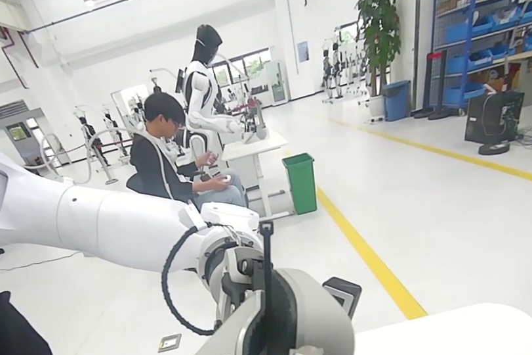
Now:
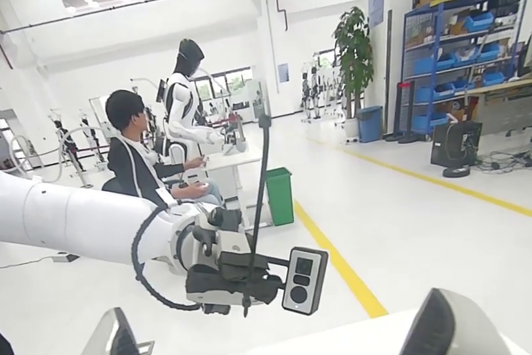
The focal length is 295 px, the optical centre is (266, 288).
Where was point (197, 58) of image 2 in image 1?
[215, 43]
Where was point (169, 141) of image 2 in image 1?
[189, 132]
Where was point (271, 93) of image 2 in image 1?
[291, 74]
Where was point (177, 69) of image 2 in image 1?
[195, 57]
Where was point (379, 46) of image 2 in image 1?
[407, 14]
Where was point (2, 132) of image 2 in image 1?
[32, 131]
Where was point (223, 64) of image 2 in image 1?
[240, 47]
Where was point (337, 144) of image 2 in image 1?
[361, 125]
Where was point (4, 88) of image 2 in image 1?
[32, 87]
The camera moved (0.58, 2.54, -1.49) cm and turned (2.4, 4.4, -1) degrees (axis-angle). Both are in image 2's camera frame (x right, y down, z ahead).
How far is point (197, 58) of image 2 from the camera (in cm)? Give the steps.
In image 1: (215, 43)
Lens distortion: small
Corrected for the turn = (215, 43) rotated by (-2.4, -4.4, 1) degrees = (198, 59)
Parallax in x = 198 - 197 = 1 px, too small to triangulate
Depth ~ 230.2 cm
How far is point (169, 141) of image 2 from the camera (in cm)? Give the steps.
In image 1: (189, 132)
Lens distortion: small
Corrected for the turn = (189, 132) rotated by (-2.4, -4.4, 1) degrees = (169, 143)
Parallax in y = 143 - 141 = 2 px, too small to triangulate
Depth ~ 255.1 cm
